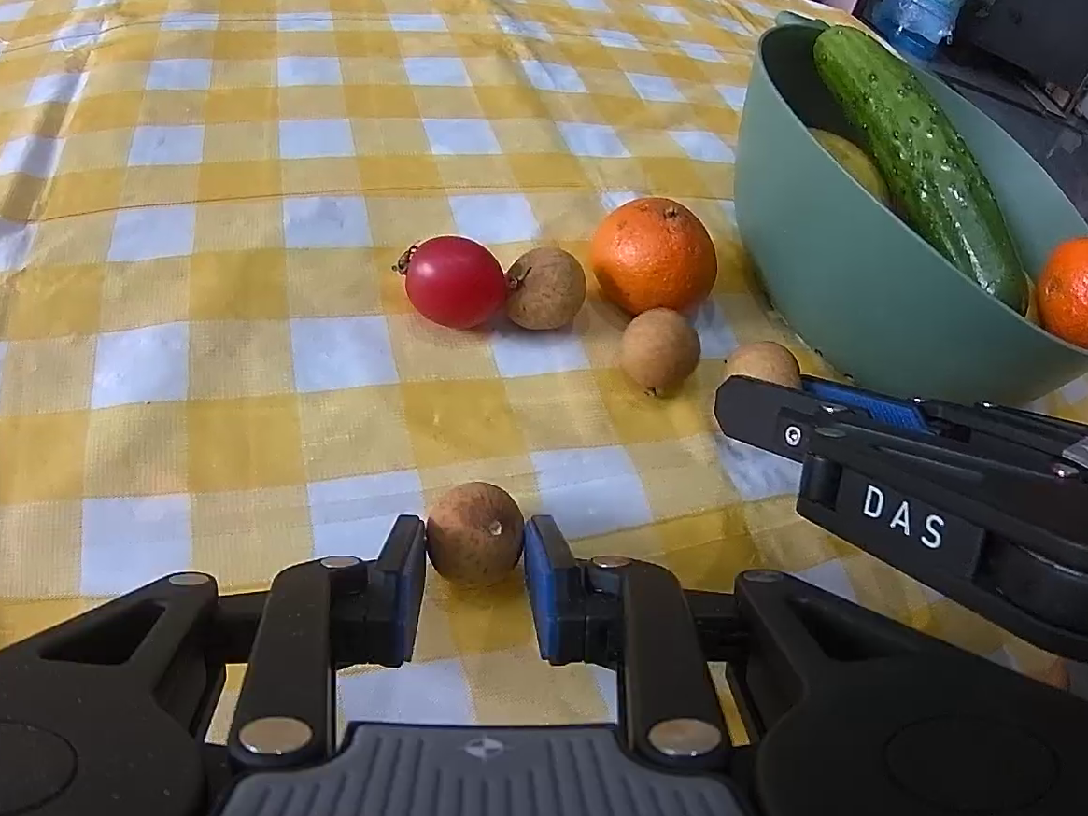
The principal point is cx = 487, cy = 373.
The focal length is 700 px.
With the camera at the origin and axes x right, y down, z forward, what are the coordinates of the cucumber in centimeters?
(16.6, -7.4, 21.2)
